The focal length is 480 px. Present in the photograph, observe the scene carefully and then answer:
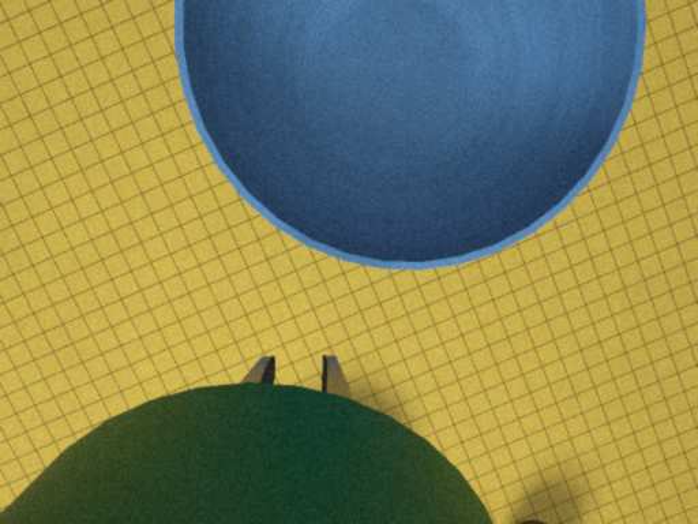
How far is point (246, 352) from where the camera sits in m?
0.24

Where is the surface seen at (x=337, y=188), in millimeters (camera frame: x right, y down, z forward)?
(-5, -33, 215)

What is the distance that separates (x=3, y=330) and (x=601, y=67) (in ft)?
0.96

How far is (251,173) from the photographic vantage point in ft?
0.62

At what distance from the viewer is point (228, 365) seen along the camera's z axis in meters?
0.24

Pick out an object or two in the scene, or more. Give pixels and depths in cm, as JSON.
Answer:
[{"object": "bowl", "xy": [409, 115], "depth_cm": 22.3}]

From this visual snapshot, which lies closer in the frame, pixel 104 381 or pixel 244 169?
pixel 244 169

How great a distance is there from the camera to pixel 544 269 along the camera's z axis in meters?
0.24

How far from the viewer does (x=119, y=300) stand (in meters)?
0.23

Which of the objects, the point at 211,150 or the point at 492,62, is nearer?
the point at 211,150

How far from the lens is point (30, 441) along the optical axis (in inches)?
9.49

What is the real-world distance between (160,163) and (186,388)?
110mm

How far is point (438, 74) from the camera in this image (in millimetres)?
221

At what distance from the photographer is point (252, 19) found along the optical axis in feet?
0.66

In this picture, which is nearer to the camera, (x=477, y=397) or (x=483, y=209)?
(x=483, y=209)

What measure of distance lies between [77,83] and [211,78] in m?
0.08

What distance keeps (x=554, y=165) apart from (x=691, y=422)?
6.39 inches

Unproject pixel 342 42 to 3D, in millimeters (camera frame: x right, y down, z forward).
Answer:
(-3, -99, 219)
